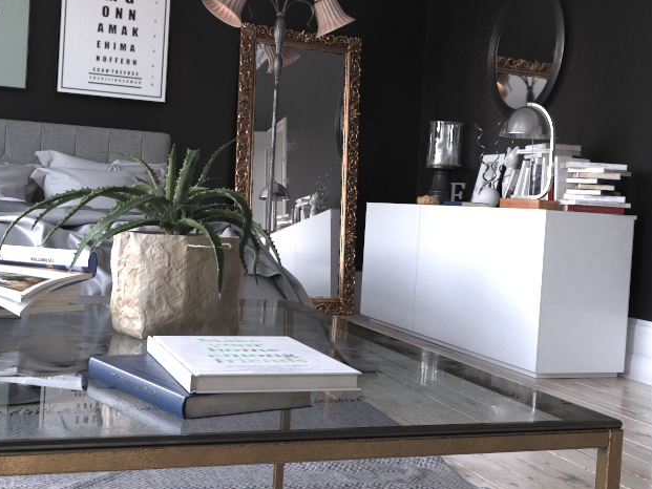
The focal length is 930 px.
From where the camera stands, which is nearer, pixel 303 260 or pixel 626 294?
pixel 626 294

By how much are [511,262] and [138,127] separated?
3.19 metres

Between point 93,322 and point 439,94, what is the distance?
19.0 feet

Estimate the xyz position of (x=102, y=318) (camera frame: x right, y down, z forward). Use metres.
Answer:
(-0.47, 0.15, 1.96)

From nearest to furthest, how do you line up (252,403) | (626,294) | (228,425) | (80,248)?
(228,425) < (252,403) < (80,248) < (626,294)

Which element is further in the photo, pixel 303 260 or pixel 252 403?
pixel 303 260

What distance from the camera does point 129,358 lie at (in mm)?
1332

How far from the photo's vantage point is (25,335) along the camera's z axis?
1.68 metres

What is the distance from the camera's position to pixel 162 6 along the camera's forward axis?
22.5ft

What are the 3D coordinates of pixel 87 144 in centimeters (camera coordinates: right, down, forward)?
(-168, -71, 661)

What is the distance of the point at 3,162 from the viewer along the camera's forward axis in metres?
6.36

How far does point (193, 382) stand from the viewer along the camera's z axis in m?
1.12

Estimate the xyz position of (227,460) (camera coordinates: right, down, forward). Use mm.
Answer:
(-110, 241, 1047)

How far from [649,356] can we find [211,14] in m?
4.08

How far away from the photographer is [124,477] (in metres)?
2.73

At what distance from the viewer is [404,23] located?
7.57m

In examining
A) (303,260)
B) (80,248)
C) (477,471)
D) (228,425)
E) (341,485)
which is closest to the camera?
(228,425)

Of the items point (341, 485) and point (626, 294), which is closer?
point (341, 485)

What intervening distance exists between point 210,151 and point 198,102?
0.38 m

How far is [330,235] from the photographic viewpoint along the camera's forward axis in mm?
7281

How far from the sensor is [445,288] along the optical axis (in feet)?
18.8

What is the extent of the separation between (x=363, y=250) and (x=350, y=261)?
0.90 feet

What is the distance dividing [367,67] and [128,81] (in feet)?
6.27
